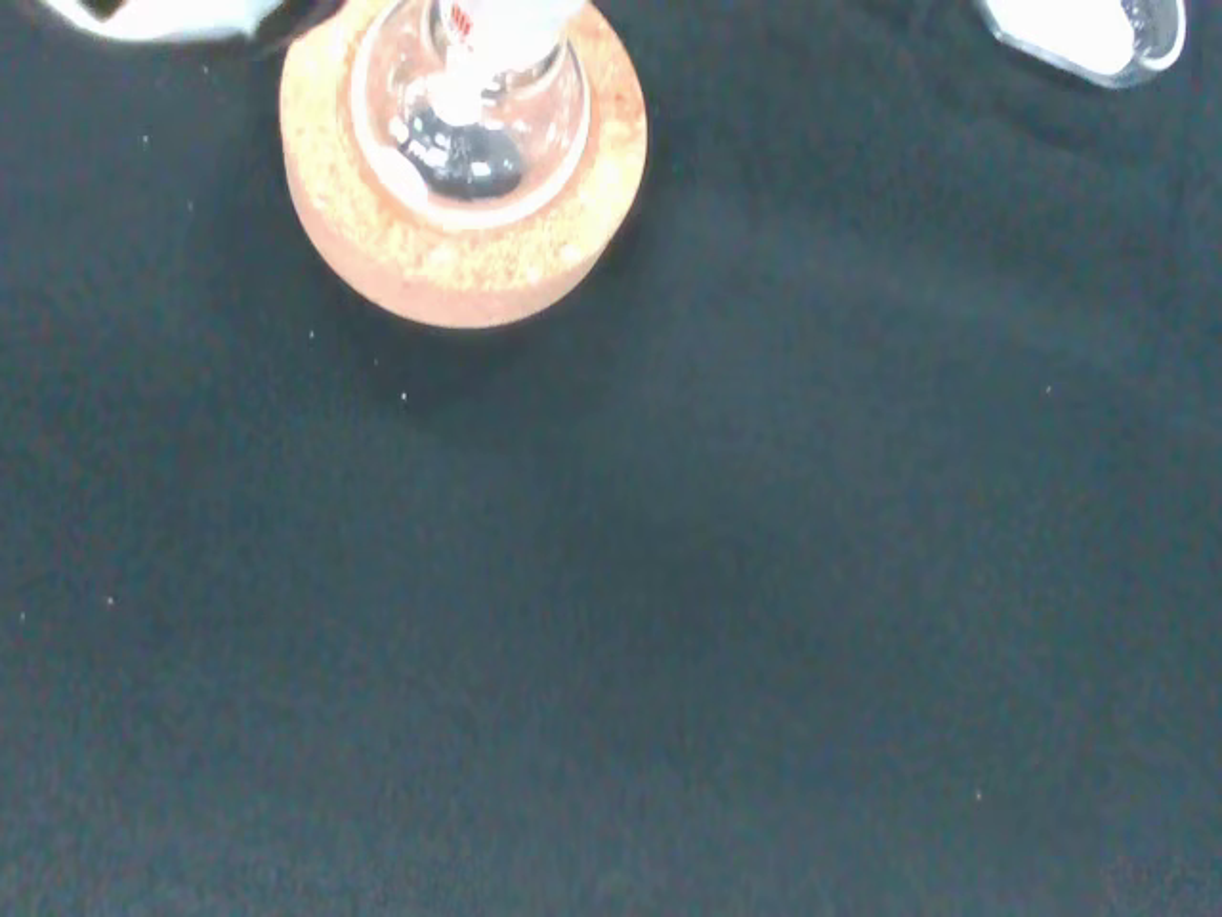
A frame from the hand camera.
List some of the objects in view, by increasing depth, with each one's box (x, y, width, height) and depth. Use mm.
clear glass flask: [349, 0, 243, 229], 238 mm
round cork ring: [281, 0, 366, 329], 248 mm

